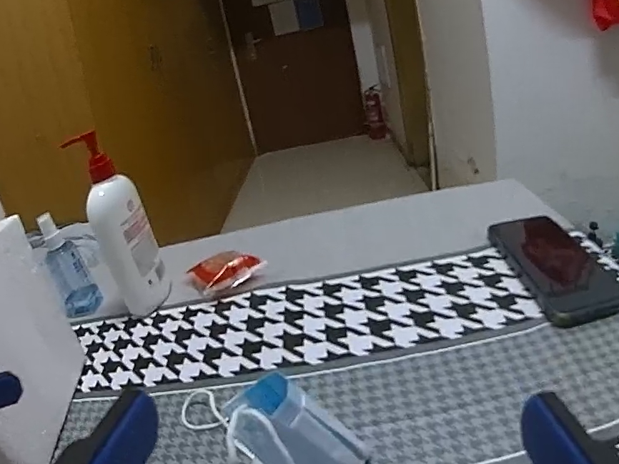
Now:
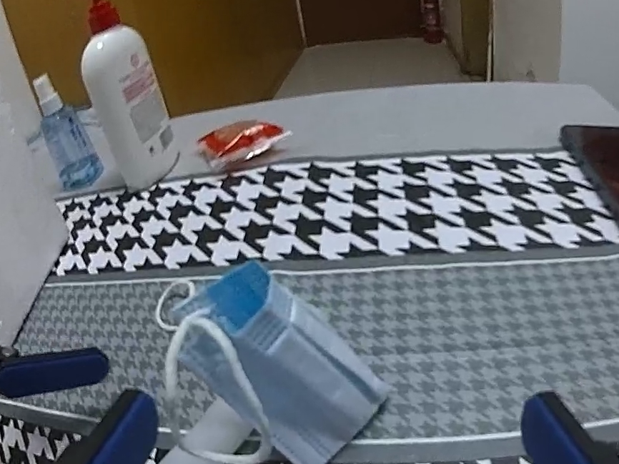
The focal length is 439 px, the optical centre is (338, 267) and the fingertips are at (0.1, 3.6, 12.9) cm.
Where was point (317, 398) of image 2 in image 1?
[325, 457]
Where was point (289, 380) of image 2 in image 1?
[306, 445]
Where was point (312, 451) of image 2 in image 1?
out of view
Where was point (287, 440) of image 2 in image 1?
out of view
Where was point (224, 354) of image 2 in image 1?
[265, 429]
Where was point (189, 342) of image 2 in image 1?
[240, 425]
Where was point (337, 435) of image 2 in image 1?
out of view
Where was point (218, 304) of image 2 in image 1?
[251, 402]
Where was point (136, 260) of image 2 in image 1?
[154, 377]
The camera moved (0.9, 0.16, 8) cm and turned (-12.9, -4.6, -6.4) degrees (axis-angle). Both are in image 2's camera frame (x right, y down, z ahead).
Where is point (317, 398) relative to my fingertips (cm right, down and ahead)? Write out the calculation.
Same point in image 1: (325, 457)
Lens distortion: too large to triangulate
Depth ~ 14.4 cm
Right of the camera = (x - centre x) * depth / focal length = (317 - 338) * 14.4 / 439 = -0.7 cm
Down from the camera = (y - centre y) * depth / focal length = (398 - 267) * 14.4 / 439 = 4.3 cm
Offset = (right, down, depth) - fingertips = (-0.7, 4.3, 14.4) - (0.1, 3.6, 12.9) = (-0.8, 0.7, 1.5) cm
Would the fingertips close on that exact spot? maybe
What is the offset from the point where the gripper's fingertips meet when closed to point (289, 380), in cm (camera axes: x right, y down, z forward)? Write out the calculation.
Same point in image 1: (306, 445)
Lens distortion: too large to triangulate
Depth ~ 13.4 cm
Right of the camera = (x - centre x) * depth / focal length = (289 - 338) * 13.4 / 439 = -1.5 cm
Down from the camera = (y - centre y) * depth / focal length = (380 - 267) * 13.4 / 439 = 3.4 cm
Offset = (right, down, depth) - fingertips = (-1.5, 3.4, 13.4) - (0.1, 3.6, 12.9) = (-1.6, -0.2, 0.5) cm
Would the fingertips close on that exact spot? yes
